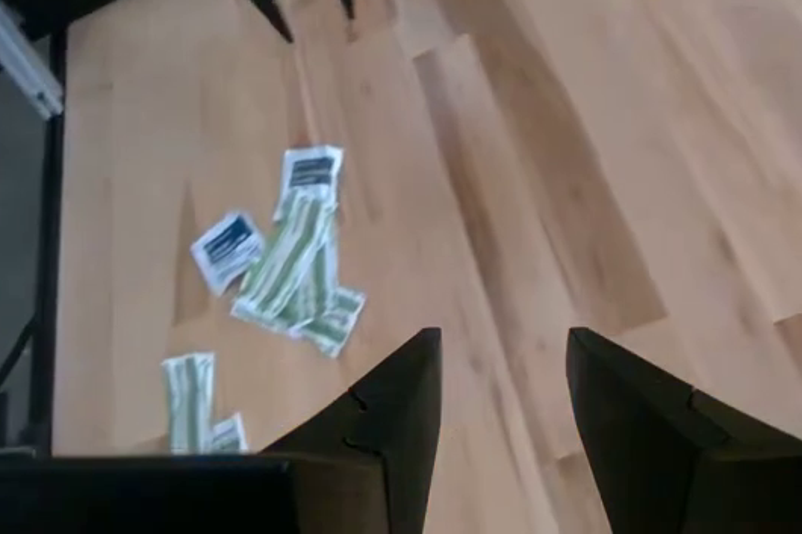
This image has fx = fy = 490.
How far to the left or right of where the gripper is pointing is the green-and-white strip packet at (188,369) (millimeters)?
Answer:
Left: 190 millimeters.
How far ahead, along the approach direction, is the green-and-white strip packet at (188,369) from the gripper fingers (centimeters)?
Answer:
18.0 centimeters.
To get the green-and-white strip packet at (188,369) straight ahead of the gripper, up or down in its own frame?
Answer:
Down.
